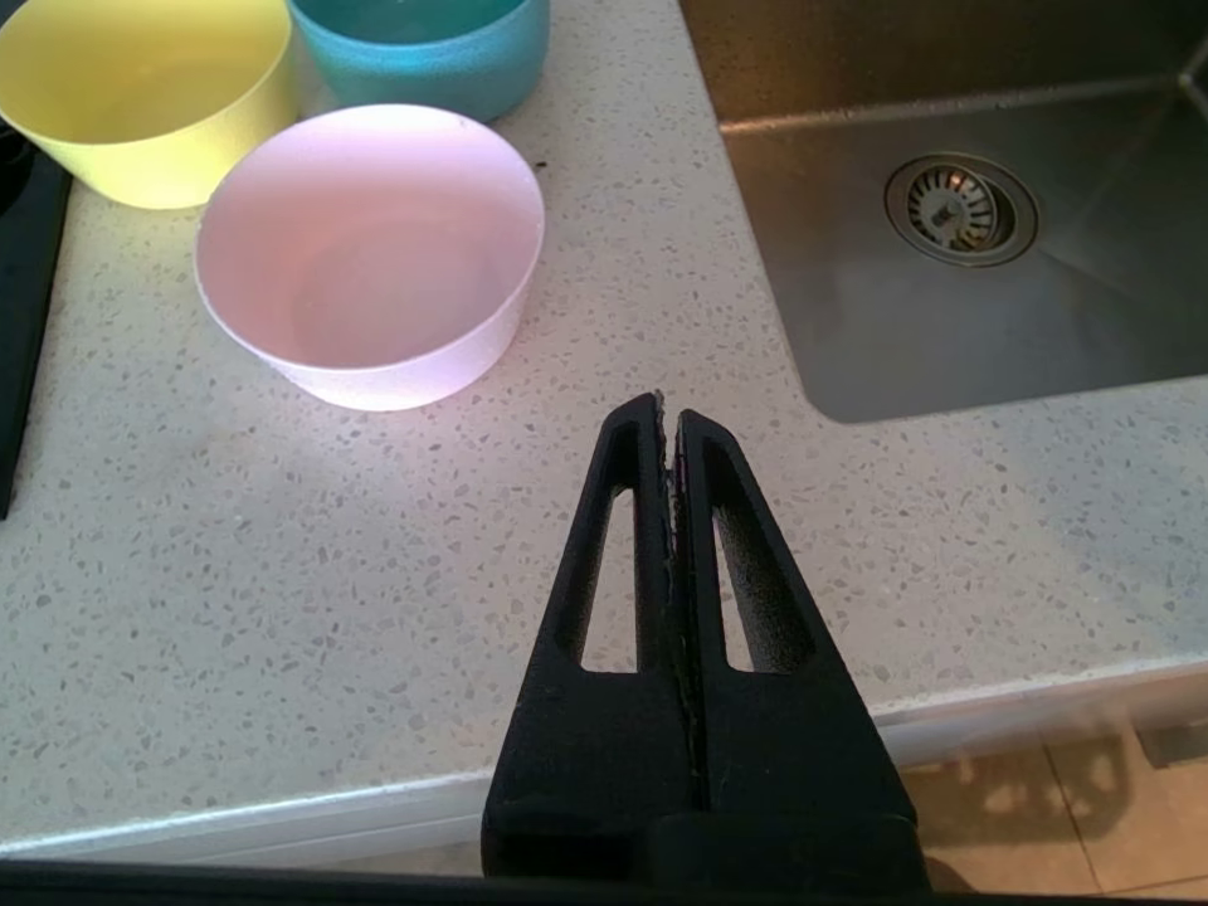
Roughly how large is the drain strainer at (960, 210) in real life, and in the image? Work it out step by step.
True size ≈ 11.9 cm
Edges: (887, 210), (1034, 210)
Apparent size = 1034 - 887 = 147 px
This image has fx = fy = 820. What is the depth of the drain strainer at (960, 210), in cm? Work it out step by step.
Distance from the camera = focal length · true size / apparent size = 820 · 11.9 / 147 = 66.4 cm
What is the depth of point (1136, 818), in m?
0.981
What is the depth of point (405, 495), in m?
0.287
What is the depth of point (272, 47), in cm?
35.9
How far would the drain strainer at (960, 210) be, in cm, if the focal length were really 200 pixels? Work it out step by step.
Distance from the camera = focal length · true size / apparent size = 200 · 11.9 / 147 = 16.2 cm
